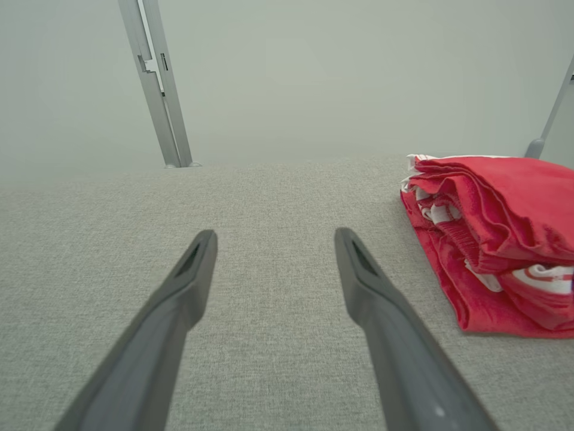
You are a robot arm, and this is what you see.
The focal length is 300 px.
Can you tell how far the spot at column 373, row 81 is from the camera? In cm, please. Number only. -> 70.3
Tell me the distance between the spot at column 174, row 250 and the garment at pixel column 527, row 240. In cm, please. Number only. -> 25.4
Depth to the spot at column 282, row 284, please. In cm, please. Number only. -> 23.2
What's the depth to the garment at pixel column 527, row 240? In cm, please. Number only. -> 16.4
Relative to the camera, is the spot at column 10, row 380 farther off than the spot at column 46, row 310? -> no
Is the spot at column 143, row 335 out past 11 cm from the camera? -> no
